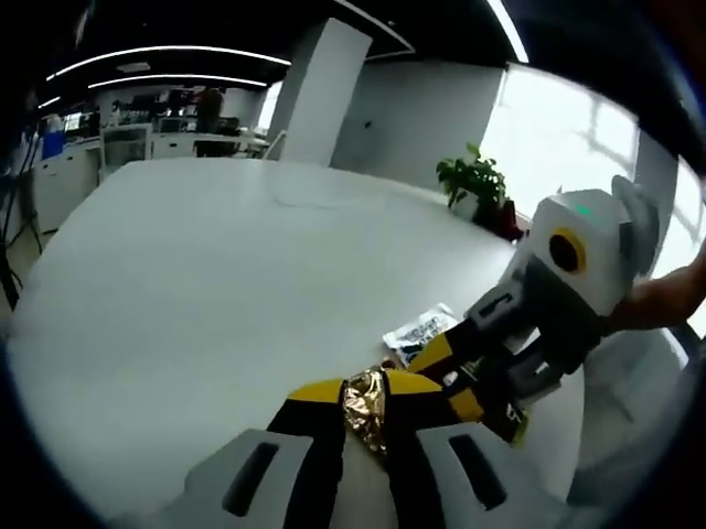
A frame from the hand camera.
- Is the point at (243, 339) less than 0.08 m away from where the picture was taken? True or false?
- false
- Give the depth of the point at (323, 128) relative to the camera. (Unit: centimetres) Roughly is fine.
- 253 cm
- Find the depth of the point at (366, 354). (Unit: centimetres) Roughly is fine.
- 17 cm
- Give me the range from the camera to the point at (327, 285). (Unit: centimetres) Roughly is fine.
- 24 cm
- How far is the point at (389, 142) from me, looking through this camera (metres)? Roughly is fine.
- 2.82 m
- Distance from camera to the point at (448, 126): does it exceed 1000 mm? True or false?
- true
